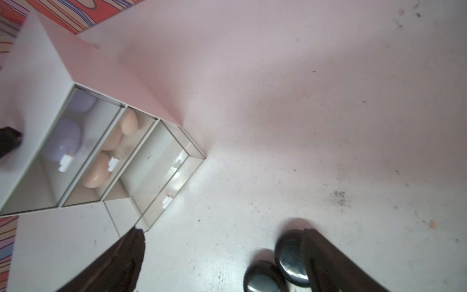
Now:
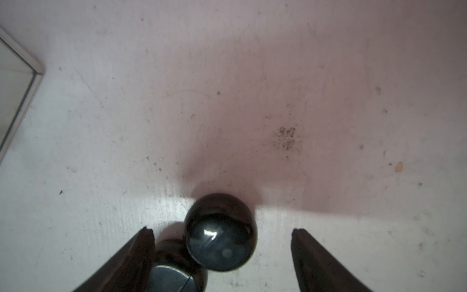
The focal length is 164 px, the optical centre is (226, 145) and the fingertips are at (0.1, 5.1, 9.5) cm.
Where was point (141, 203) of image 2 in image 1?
[244, 233]
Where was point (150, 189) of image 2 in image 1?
[251, 223]
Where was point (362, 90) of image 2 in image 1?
[386, 172]
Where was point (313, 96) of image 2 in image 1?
[353, 174]
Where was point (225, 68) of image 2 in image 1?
[298, 158]
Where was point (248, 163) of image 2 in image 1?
[315, 212]
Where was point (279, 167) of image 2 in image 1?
[337, 216]
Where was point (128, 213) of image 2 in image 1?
[235, 238]
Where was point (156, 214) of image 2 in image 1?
[253, 242]
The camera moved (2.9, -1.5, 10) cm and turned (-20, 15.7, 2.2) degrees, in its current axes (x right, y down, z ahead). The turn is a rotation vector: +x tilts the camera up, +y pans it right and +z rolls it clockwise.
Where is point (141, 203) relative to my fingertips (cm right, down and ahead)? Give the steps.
Match in image 1: (244, 233)
Lens distortion: small
Without the rotation = (244, 233) rotated by (20, -15.7, -2.2) degrees = (201, 169)
Shift in x = 201 − 141 = 60 px
Pixels from centre = 201 − 226 = -25 px
Depth = (focal length × move right − pixels from centre × move ahead) ÷ shift = (164 × 2.9 − (-25) × 10) ÷ 60 = (475.6 − (-250)) ÷ 60 = 725.6 ÷ 60 = 12.1 cm
Right of the camera ≈ -6.3 cm
Down from the camera ≈ 4.0 cm
Offset = (right, down, depth) − fingertips = (-6.3, 4.0, 12.1) − (0.1, 5.1, 9.5) = (-6.4, -1.1, 2.6) cm
Would closing now pinch that exact spot? no
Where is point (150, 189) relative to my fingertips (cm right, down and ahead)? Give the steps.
Match in image 1: (251, 223)
Lens distortion: small
Without the rotation = (251, 223) rotated by (20, -15.7, -2.2) degrees = (207, 160)
Shift in x = 207 − 150 = 57 px
Pixels from centre = 207 − 226 = -19 px
Depth = (focal length × move right − pixels from centre × move ahead) ÷ shift = (164 × 2.9 − (-19) × 10) ÷ 57 = (475.6 − (-190)) ÷ 57 = 665.6 ÷ 57 = 11.7 cm
Right of the camera ≈ -5.5 cm
Down from the camera ≈ 2.9 cm
Offset = (right, down, depth) − fingertips = (-5.5, 2.9, 11.7) − (0.1, 5.1, 9.5) = (-5.6, -2.2, 2.2) cm
Would closing now pinch that exact spot? no
